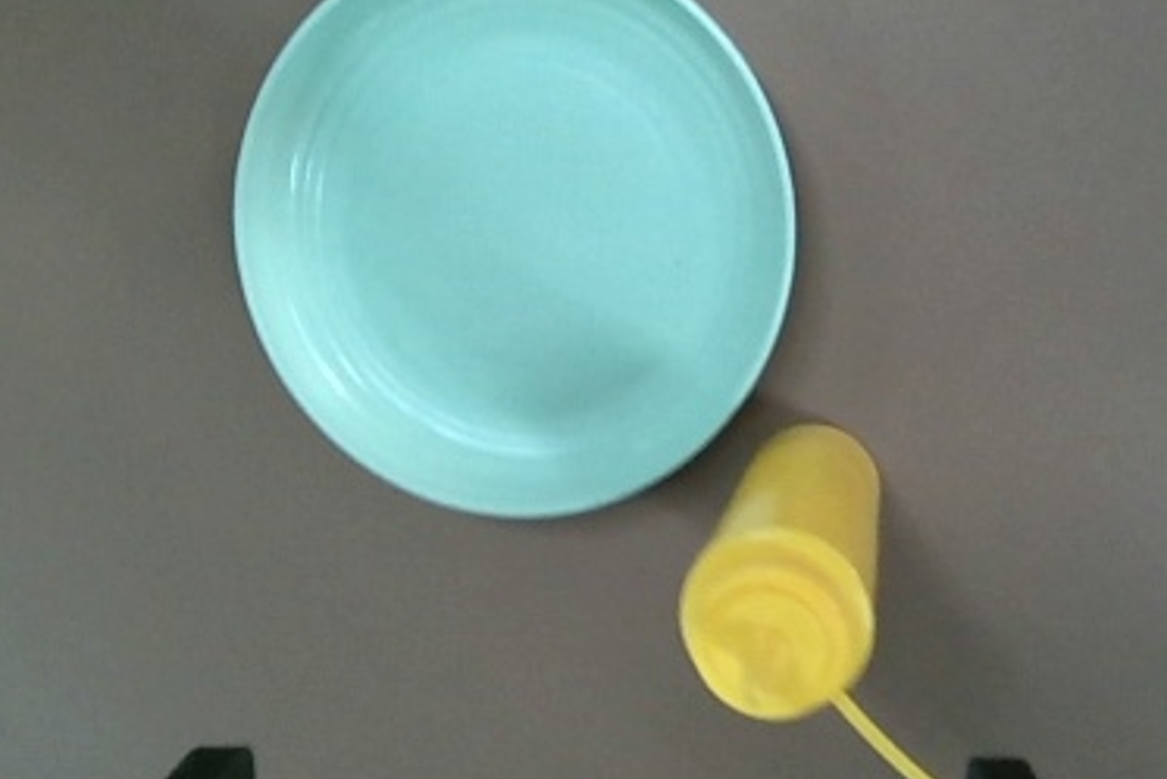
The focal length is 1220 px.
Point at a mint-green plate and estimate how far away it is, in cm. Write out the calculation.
Position in the image: (517, 183)
Opposite edges: (236, 222), (793, 222)
Apparent size = 793 - 236 = 557 px
True size ≈ 19.7 cm
Depth = focal length · true size / apparent size = 1220 · 19.7 / 557 = 43.1 cm
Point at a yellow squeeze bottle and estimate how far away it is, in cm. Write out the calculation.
Position in the image: (780, 586)
Opposite edges: (694, 568), (875, 575)
Apparent size = √((875 - 694)² + (575 - 568)²) = 181 px
True size ≈ 4.6 cm
Depth = focal length · true size / apparent size = 1220 · 4.6 / 181 = 31.0 cm
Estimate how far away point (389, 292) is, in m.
0.441
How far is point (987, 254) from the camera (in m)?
0.412
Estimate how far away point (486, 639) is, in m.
0.463
